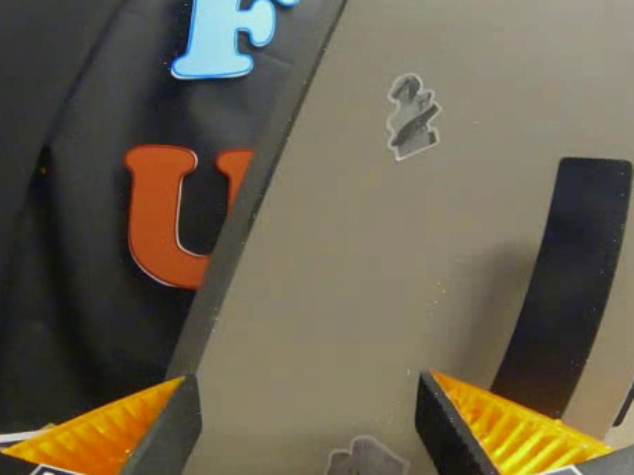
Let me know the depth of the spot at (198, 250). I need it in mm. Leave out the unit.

874

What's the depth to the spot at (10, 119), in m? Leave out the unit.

0.616

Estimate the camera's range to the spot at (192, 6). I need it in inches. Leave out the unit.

33.5

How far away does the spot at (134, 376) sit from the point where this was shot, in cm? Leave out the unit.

83.9

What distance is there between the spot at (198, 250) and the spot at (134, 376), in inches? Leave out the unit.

13.4

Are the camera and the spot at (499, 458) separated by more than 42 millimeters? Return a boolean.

True

